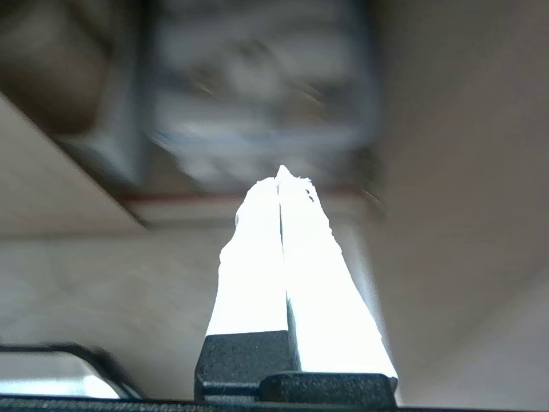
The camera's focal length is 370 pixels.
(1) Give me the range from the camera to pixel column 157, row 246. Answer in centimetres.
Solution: 73.6 centimetres.
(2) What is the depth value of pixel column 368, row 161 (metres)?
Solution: 0.598 metres.
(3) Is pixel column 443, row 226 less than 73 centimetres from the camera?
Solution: Yes.
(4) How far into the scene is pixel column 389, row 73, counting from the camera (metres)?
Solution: 0.499 metres.
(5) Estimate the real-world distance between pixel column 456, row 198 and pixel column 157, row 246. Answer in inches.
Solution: 22.3 inches.
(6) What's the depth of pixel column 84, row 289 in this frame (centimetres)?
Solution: 70.0 centimetres.
